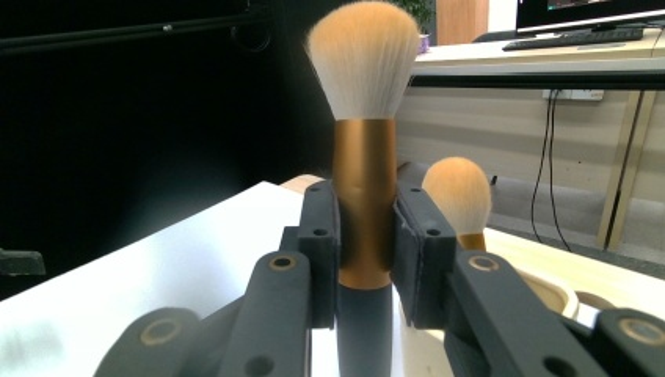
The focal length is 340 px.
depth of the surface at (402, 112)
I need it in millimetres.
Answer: Maybe 1653 mm.
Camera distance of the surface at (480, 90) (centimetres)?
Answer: Looks like 136.2 cm.
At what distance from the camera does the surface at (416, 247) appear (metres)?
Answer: It's roughly 0.074 m from the lens.
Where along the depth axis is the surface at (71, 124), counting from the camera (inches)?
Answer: 43.3 in from the camera.
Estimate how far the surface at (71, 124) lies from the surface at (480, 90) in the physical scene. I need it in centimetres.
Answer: I'd say 148.1 cm.
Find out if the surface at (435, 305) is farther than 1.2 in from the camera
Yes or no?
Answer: Yes.
